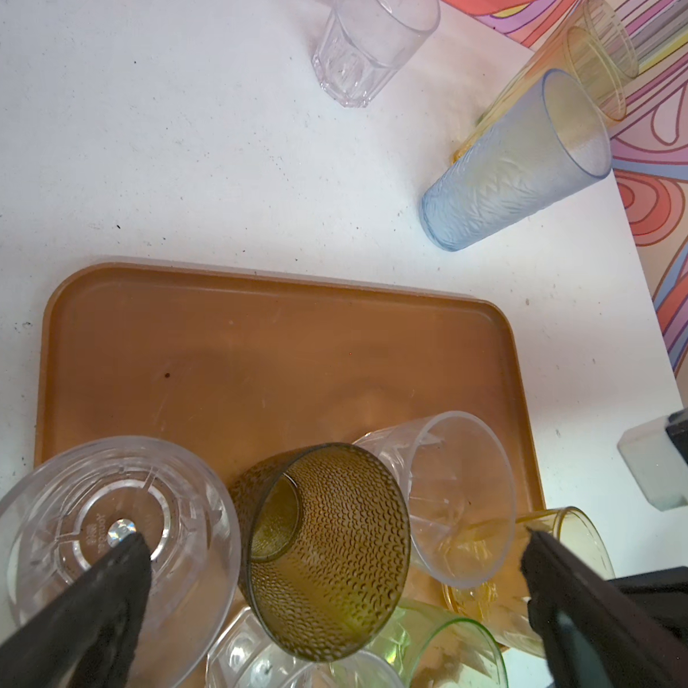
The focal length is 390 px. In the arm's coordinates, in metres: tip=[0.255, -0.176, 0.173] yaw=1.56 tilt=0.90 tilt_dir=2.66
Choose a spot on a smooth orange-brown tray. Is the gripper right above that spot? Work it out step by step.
Smooth orange-brown tray: pixel (239, 366)
Going straight down, the gripper lands at: (252, 530)
Error right in the picture ~ 0.017 m (measured in the arm's xy plane; from this camera angle, the point appears left of the landing spot)
Error up in the picture ~ 0.081 m
Picture right, in the arm's axes = (cos(yaw), sin(yaw)) = (cos(1.56), sin(1.56)) = (0.011, 1.000)
Picture up, in the arm's axes = (-sin(yaw), cos(yaw)) = (-1.000, 0.011)
Move = error right * picture right + error up * picture up = 0.017 * (0.011, 1.000) + 0.081 * (-1.000, 0.011) = (-0.081, 0.018) m
New position = tip + move = (0.255, -0.176) + (-0.081, 0.018) = (0.174, -0.158) m
Distance to move = sqrt((-0.081)**2 + 0.018**2) = 0.083 m
Lined up (within 0.02 m)? 0.083 >= 0.02, so no
